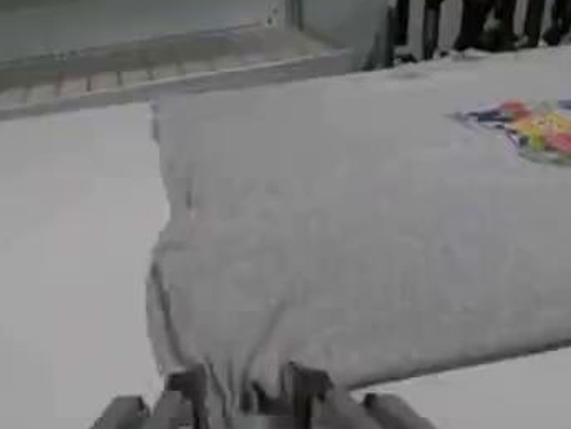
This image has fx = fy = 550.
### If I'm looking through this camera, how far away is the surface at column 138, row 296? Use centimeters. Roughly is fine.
~29 centimeters

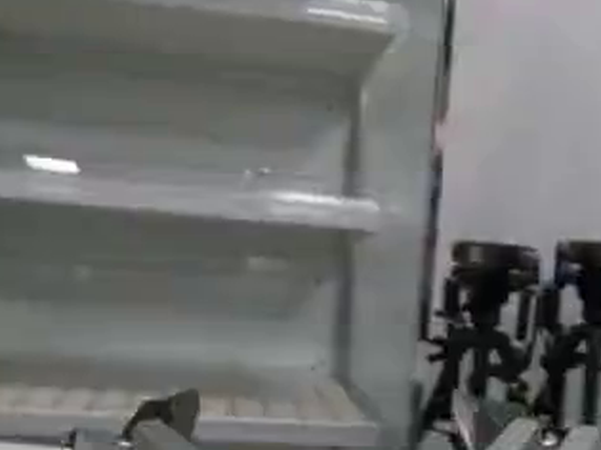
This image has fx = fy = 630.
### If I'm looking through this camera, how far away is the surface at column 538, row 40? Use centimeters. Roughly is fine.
~182 centimeters

